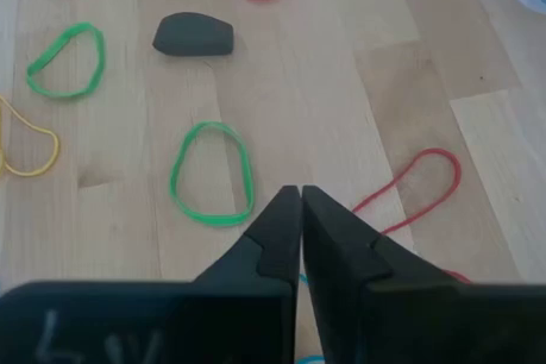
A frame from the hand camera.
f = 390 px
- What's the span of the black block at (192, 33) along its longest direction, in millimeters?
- It's 51 millimeters long.
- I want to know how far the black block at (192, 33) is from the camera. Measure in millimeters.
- I'd say 251 millimeters.
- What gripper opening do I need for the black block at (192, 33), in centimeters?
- Around 2.8 centimeters across.
